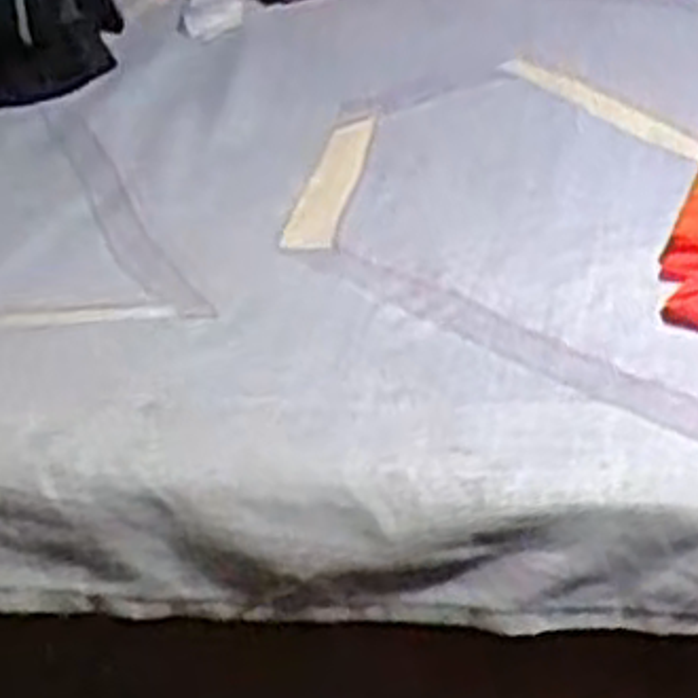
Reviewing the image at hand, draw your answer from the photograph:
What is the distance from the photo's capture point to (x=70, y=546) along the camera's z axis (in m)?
0.749

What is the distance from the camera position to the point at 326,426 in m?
0.735

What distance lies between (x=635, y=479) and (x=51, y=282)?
0.366 meters

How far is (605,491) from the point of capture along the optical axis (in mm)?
683

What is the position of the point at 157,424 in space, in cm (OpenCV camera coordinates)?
(-9.9, 3.9, 74.4)

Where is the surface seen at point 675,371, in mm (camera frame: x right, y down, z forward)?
(177, 12, 740)

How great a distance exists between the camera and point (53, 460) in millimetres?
738

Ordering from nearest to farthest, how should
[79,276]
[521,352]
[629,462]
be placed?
[629,462] → [521,352] → [79,276]

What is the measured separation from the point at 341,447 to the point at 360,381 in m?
0.044

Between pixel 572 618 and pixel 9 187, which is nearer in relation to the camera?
pixel 572 618

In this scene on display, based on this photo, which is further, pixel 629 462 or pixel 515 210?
pixel 515 210

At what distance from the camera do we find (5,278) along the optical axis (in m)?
0.847

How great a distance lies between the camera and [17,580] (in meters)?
0.765

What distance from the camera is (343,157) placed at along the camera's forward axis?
910 millimetres

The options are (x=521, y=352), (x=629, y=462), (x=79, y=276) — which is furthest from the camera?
(x=79, y=276)

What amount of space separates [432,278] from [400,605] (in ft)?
0.643

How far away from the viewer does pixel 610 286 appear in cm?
79.8

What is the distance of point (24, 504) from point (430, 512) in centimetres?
21.1

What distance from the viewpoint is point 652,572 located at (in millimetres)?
699

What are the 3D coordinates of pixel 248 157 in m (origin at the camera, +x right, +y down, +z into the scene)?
(-0.066, -0.128, 0.935)

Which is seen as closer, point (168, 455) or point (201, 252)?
point (168, 455)

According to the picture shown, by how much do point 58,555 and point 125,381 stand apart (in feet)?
0.319

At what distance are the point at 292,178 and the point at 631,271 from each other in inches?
9.47
